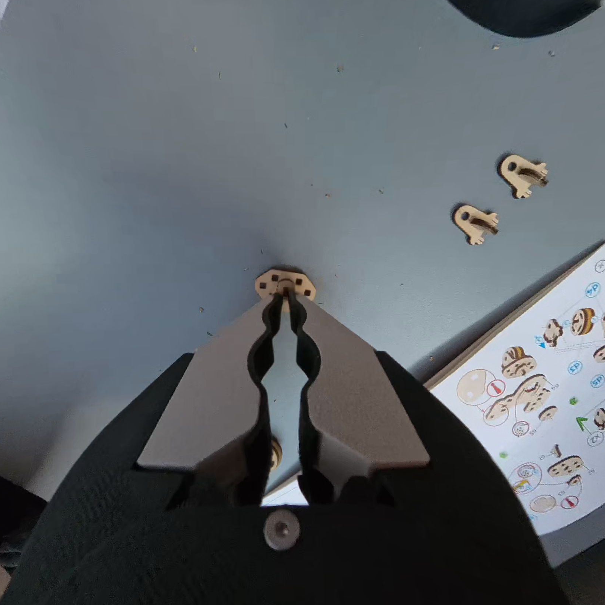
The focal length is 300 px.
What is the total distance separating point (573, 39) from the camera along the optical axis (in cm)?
13.8

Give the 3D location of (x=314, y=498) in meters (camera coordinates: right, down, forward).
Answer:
(0.007, 0.129, 0.188)

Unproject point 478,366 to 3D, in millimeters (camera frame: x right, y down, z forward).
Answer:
(95, 36, 166)

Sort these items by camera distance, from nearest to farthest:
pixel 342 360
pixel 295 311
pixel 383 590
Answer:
pixel 383 590, pixel 342 360, pixel 295 311

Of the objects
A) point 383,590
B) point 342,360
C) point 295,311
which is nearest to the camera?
point 383,590

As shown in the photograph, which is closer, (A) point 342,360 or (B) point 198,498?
(B) point 198,498

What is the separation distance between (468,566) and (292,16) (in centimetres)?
18.5

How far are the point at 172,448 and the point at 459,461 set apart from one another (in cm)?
6.3

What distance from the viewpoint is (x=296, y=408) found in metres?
0.183

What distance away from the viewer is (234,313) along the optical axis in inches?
6.56

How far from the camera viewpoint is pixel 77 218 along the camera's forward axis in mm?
151

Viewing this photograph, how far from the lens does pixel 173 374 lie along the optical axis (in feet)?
0.277

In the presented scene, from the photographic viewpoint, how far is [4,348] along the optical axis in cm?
16.8

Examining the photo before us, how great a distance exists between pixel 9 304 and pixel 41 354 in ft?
0.107

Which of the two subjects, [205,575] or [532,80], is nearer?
[205,575]

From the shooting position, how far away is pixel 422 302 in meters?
0.167

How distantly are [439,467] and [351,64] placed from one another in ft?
0.515

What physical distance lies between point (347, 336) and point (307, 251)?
0.068 m

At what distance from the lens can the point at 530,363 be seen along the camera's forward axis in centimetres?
16.8

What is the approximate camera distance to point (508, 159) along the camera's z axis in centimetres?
14.6

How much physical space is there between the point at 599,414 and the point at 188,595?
235 millimetres

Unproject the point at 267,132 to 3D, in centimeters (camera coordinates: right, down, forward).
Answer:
(-1.7, -7.8, 14.4)

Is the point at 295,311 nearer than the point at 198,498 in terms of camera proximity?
No
